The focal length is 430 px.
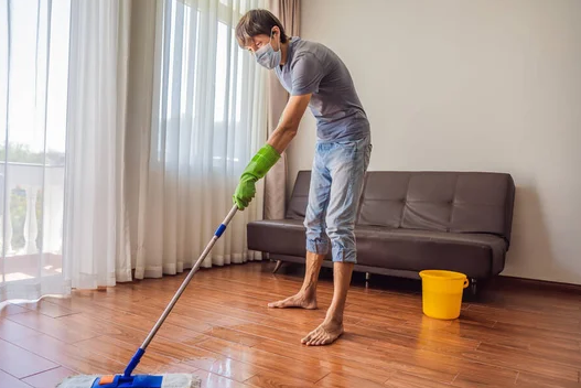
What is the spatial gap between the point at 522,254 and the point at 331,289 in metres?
1.36

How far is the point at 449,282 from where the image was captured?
1.93 meters

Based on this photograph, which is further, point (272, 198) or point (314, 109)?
point (272, 198)

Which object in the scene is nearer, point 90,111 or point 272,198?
point 90,111

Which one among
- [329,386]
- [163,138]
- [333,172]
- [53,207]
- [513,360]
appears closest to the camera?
[329,386]

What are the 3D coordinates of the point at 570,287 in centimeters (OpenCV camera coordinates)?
(179, 60, 270)

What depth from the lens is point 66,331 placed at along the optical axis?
5.23 ft

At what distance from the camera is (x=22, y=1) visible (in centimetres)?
195

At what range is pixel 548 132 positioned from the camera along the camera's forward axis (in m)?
2.81

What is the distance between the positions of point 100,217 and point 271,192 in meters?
1.52

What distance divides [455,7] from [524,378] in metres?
2.72

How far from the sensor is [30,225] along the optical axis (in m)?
2.02

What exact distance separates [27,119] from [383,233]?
1.94 metres

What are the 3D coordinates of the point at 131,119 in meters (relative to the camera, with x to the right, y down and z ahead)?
(-0.95, -0.44, 2.57)

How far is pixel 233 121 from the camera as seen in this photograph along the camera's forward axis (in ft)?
10.6

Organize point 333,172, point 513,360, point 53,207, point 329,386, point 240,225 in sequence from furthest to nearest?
point 240,225 → point 53,207 → point 333,172 → point 513,360 → point 329,386

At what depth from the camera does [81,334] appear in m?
1.56

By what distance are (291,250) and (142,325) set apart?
51.0 inches

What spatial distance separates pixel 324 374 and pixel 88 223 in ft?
5.25

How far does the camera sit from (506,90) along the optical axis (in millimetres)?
2945

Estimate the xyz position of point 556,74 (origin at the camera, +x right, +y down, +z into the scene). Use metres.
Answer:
(1.75, -0.79, 2.80)

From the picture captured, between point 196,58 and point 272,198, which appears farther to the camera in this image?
point 272,198

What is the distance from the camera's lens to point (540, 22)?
286 centimetres
